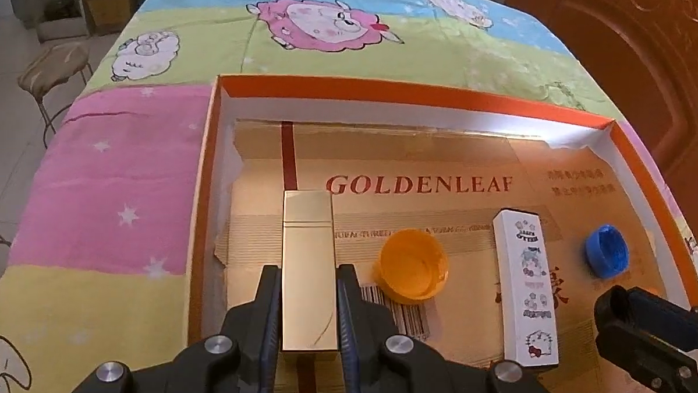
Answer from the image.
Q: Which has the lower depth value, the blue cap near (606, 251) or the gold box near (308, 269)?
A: The nearer to the camera, of the blue cap near (606, 251) and the gold box near (308, 269), is the gold box.
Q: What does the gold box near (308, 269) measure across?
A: The real width of the gold box near (308, 269) is roughly 2 centimeters.
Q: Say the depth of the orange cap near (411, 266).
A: The orange cap near (411, 266) sits 14 centimeters from the camera.
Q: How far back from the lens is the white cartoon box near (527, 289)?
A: The depth of the white cartoon box near (527, 289) is 13 centimeters.
